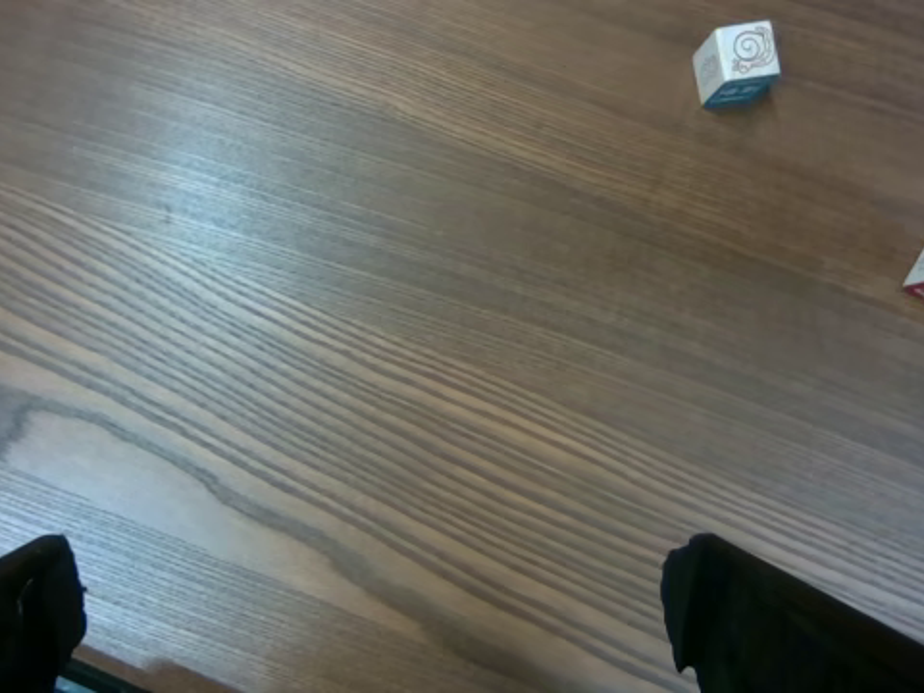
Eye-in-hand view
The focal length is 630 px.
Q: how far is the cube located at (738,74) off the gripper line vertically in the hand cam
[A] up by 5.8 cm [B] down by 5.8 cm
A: [A] up by 5.8 cm
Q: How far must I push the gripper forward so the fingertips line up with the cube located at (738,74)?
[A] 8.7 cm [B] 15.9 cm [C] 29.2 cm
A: [C] 29.2 cm
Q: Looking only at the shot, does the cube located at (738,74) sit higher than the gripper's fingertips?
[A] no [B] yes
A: [B] yes
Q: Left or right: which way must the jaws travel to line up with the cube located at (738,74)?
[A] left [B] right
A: [B] right
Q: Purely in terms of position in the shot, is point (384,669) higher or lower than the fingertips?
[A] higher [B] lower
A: [B] lower
